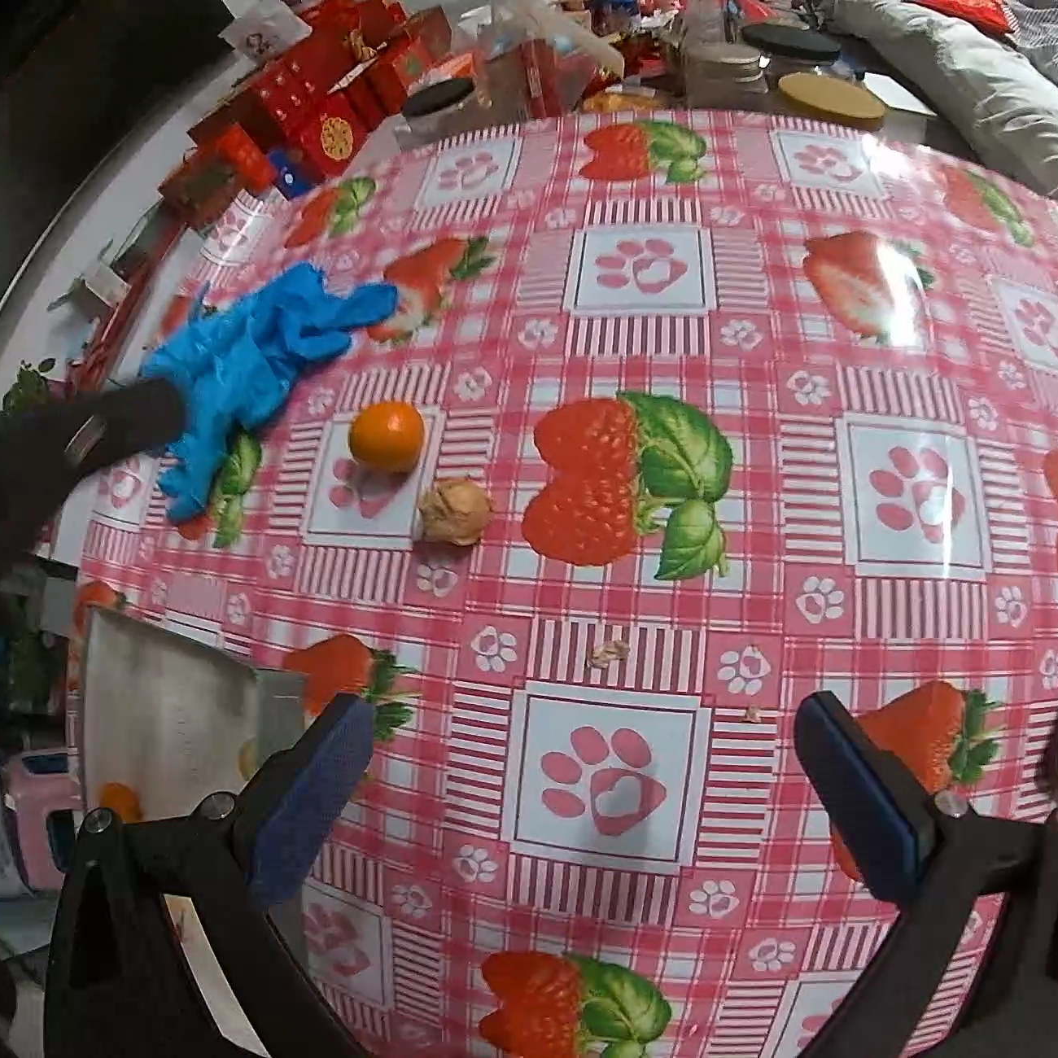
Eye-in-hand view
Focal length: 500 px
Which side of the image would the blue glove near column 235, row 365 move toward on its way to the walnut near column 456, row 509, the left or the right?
right

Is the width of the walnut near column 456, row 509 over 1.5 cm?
yes

